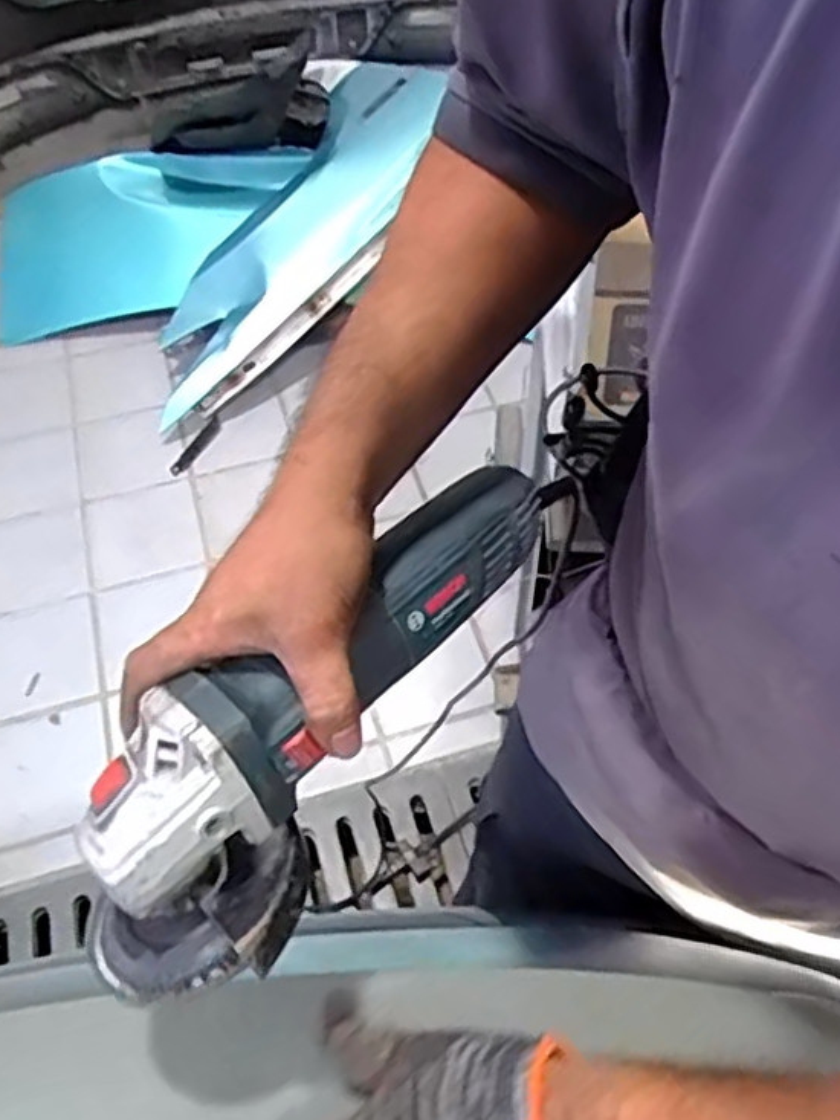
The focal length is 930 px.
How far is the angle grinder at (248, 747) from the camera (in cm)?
42.2
